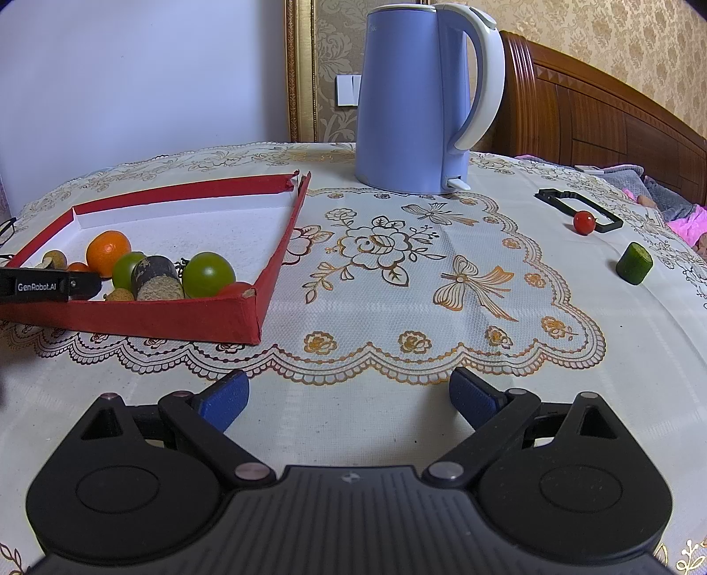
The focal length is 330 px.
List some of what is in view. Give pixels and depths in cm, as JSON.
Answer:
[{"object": "red cherry tomato", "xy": [584, 222], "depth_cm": 29.0}, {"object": "box", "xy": [283, 248], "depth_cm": 20.1}, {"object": "wooden headboard", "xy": [597, 120], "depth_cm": 80.1}, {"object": "blue kettle", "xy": [413, 102], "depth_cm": 30.5}]

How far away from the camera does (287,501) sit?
0.048 m

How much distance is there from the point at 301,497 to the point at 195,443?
30 mm

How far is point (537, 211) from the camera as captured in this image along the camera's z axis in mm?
339

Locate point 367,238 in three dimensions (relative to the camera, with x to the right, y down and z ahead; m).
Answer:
(0.015, -0.047, 0.272)

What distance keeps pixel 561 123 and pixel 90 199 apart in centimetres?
125.3

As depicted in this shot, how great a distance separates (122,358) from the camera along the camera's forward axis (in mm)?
164

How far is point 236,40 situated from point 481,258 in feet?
3.001

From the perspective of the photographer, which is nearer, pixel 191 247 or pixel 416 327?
pixel 416 327

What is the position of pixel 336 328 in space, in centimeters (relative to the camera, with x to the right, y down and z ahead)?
(-0.7, 1.9, 18.9)

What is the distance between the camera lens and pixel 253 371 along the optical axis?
0.537ft

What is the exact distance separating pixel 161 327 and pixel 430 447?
156mm

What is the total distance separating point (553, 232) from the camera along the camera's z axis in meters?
0.296

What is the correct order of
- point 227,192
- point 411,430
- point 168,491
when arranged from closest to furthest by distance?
1. point 168,491
2. point 411,430
3. point 227,192

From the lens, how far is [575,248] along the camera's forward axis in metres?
0.271

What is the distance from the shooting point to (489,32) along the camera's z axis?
0.218 meters

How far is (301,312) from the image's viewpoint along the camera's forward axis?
200 mm
